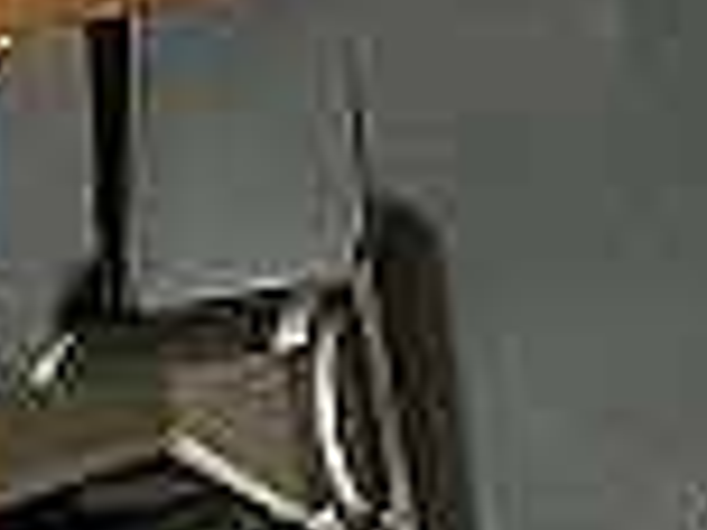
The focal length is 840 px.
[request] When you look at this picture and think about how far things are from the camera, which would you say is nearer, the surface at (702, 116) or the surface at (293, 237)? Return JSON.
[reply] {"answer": "surface at (702, 116)"}
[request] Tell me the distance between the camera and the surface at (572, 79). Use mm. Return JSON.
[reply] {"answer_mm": 456}
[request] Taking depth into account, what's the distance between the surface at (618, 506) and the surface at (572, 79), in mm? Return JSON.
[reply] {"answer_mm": 211}
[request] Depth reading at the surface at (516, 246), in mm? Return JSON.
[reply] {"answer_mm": 451}
